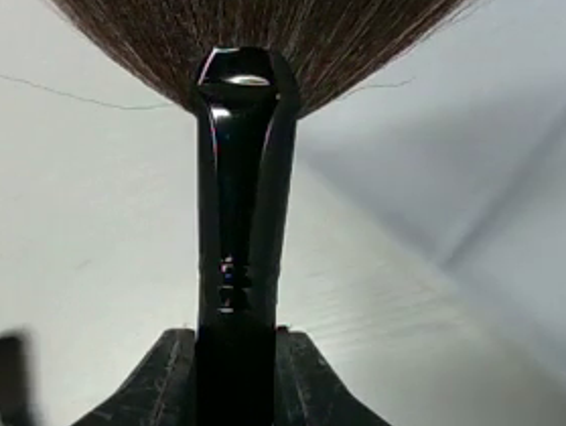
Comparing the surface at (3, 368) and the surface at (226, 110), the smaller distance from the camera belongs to the surface at (226, 110).
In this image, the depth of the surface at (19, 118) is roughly 34.6 cm.
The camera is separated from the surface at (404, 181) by 30.6 cm.
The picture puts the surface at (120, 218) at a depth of 32.9 cm.
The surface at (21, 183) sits 34.0 cm from the camera.
